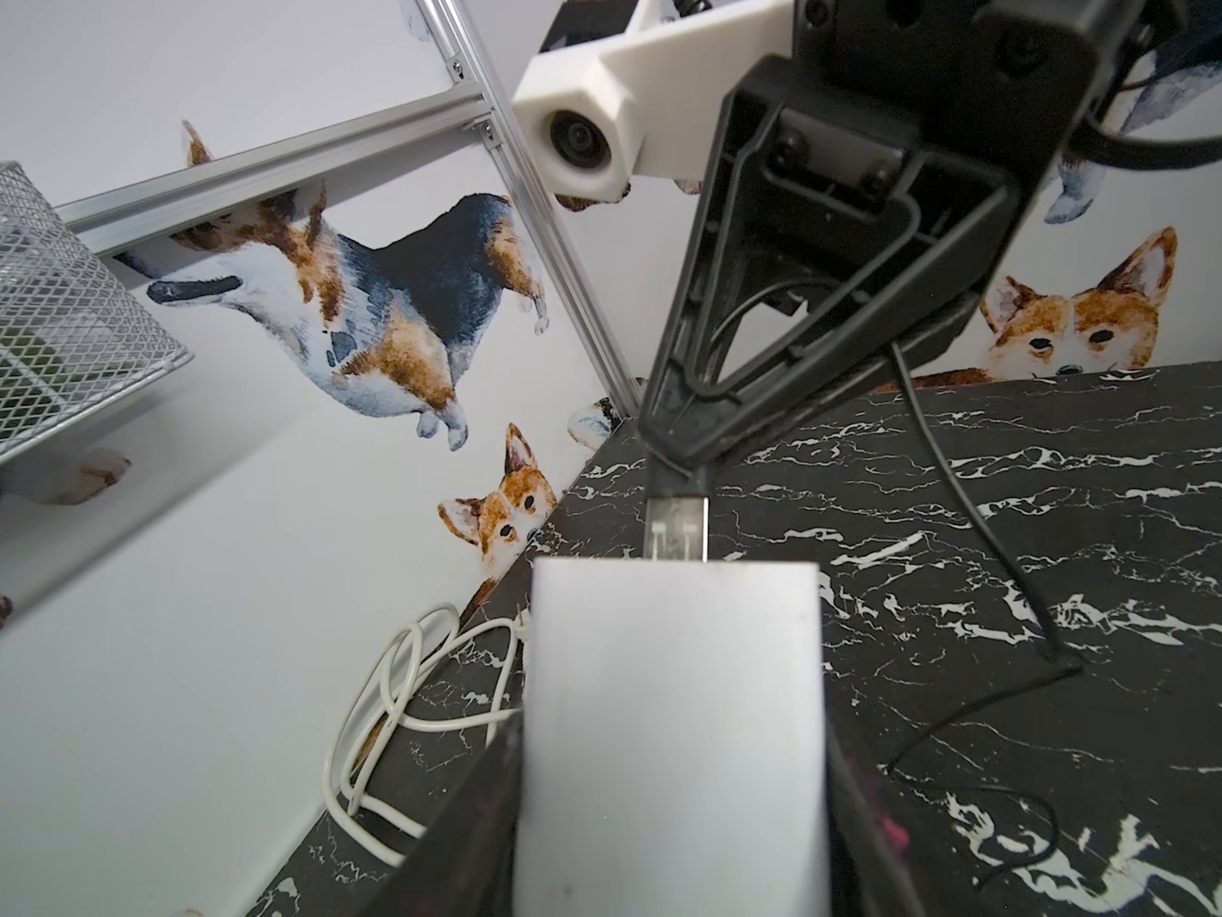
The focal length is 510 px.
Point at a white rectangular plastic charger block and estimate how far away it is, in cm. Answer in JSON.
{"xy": [674, 816], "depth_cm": 6.9}
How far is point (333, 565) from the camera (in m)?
0.476
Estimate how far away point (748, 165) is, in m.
0.103
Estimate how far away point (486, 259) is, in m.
0.634
